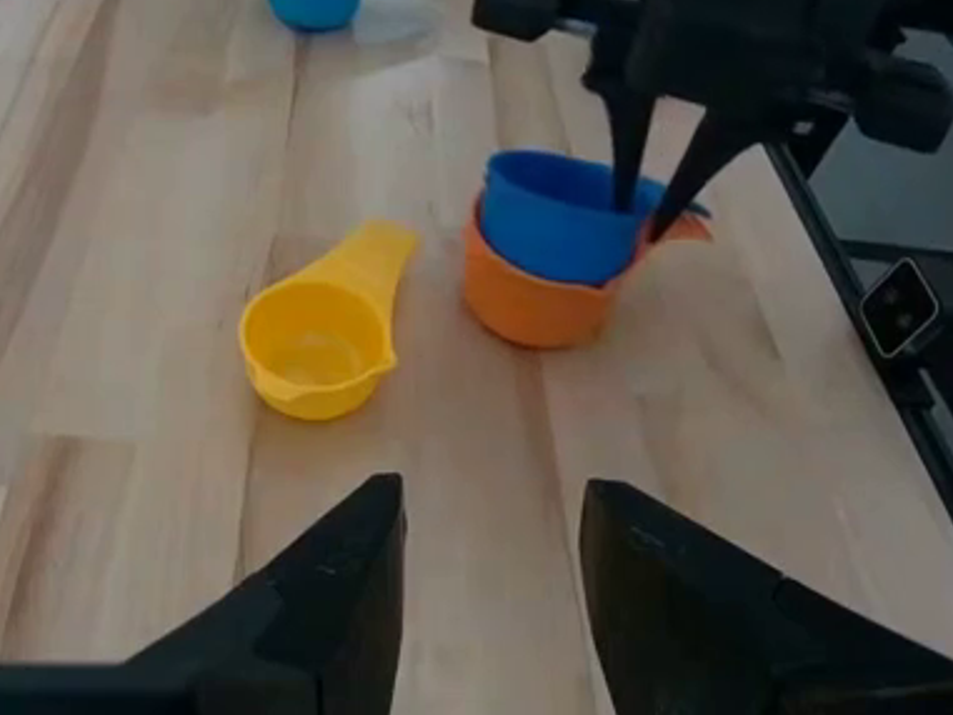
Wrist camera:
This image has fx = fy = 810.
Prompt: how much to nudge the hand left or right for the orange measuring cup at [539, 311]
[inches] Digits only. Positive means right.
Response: 1.6

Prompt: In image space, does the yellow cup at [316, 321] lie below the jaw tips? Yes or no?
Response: No.

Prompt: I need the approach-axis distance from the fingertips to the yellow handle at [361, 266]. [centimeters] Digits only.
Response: 28.7

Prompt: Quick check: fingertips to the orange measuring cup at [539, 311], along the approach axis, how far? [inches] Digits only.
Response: 11.1

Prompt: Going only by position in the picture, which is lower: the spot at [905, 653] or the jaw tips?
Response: The spot at [905, 653].

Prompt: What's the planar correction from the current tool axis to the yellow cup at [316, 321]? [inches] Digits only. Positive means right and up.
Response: -2.6, -2.0

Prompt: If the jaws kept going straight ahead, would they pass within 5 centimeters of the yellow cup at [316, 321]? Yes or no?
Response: No.

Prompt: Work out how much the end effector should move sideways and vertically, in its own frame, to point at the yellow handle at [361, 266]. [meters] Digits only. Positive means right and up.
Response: -0.045, -0.028

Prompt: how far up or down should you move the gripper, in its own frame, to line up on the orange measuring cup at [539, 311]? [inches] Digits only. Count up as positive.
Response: -1.9

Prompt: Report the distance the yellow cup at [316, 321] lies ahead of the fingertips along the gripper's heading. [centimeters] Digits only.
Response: 27.2

